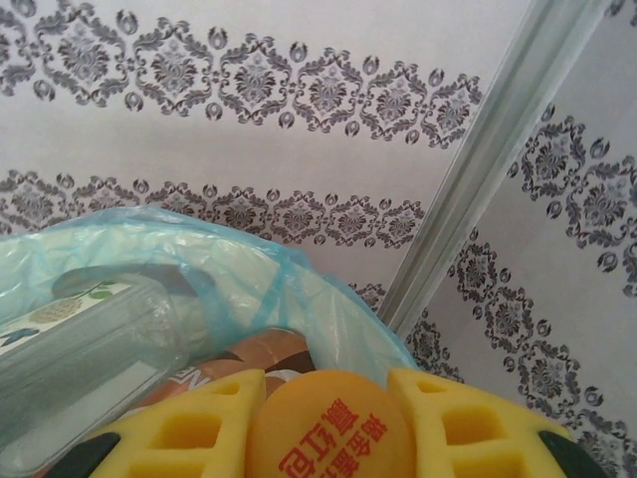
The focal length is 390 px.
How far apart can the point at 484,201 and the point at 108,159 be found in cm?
34.6

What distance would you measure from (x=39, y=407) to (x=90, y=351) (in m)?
0.029

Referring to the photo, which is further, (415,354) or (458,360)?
(415,354)

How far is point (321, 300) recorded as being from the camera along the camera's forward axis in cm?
22.1

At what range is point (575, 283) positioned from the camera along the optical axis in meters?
0.295

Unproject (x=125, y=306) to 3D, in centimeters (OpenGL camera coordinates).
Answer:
(-10.0, -3.3, -20.3)

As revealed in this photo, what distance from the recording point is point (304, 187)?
15.05 inches

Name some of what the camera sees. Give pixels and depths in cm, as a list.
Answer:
- orange bottle [323,438]: 7.1 cm

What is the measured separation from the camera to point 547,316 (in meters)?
0.317

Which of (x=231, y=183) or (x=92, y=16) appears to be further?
(x=231, y=183)

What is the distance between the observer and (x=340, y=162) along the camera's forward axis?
37.1 centimetres

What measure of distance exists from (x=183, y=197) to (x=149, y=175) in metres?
0.036

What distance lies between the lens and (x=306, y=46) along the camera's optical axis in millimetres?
295

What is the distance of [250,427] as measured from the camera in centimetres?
7.4

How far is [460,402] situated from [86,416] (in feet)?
0.581

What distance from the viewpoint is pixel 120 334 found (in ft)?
0.651

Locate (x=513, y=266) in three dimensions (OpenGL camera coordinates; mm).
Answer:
(177, -21, -356)

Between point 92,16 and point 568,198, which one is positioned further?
point 568,198
